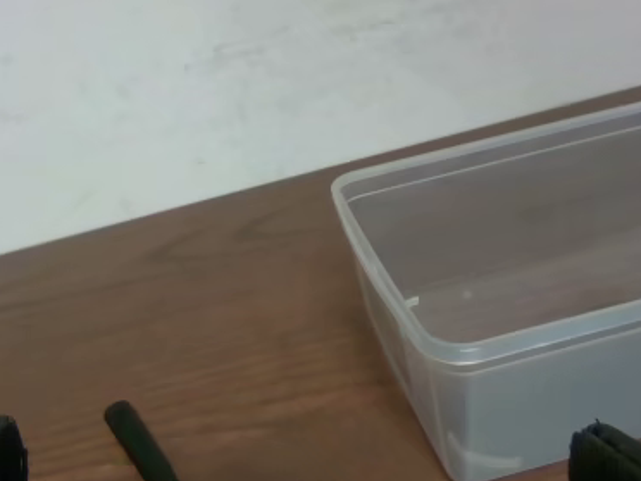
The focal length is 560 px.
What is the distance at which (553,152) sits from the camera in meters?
0.36

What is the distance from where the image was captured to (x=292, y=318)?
41.2cm

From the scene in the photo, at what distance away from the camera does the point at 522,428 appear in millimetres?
248

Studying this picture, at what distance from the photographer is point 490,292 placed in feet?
1.29

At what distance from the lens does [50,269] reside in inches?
21.25

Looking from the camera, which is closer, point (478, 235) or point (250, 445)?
point (250, 445)

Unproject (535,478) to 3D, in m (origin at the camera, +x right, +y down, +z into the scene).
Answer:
(0.104, 0.115, 0.271)

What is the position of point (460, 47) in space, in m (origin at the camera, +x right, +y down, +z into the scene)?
(0.146, -0.202, 0.594)

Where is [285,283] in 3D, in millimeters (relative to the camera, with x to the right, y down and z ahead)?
(-29, 35, 452)

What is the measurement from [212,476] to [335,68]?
0.41 metres

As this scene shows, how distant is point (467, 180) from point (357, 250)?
0.339ft

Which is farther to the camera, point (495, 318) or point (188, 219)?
point (188, 219)

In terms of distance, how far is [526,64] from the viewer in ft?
2.04

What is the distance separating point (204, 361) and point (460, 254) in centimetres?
19.0

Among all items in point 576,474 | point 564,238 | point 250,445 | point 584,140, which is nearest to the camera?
point 576,474

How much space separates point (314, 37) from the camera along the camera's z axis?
0.55 meters

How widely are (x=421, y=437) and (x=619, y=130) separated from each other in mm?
235

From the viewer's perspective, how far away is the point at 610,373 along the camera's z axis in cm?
24.0

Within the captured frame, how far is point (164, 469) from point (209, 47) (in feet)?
1.28

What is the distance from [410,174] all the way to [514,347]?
15.8cm

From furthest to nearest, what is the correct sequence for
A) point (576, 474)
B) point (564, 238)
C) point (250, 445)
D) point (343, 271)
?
point (343, 271) → point (564, 238) → point (250, 445) → point (576, 474)

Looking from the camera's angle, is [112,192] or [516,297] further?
[112,192]

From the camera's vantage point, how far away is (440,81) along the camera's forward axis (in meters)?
0.61
